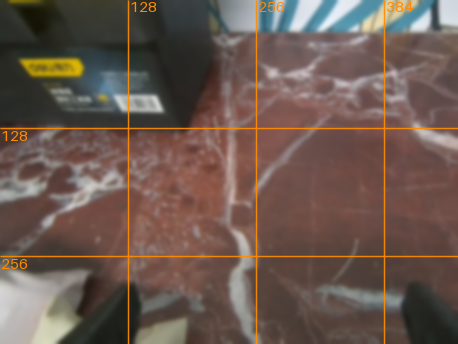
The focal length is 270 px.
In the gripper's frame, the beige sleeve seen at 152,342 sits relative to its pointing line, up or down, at 2.1in down.
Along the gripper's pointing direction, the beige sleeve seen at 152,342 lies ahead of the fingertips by 0.6in.
